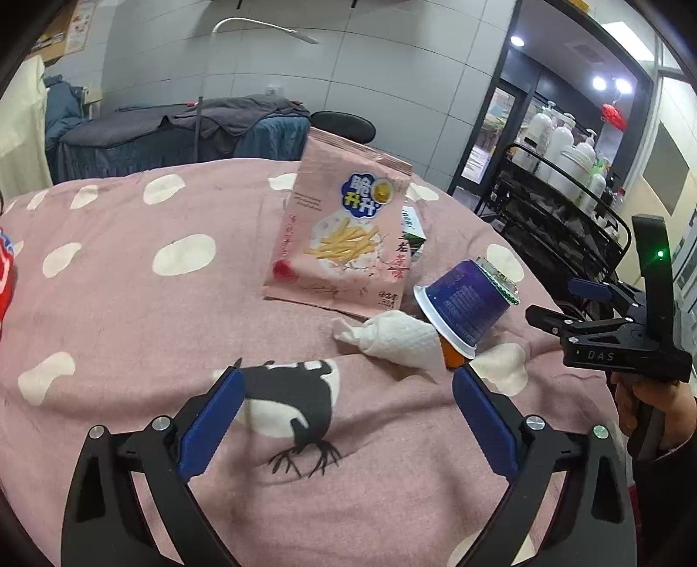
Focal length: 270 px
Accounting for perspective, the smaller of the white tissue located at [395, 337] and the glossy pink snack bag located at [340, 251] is the white tissue.
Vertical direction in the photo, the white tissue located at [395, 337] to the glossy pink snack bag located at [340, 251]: up.
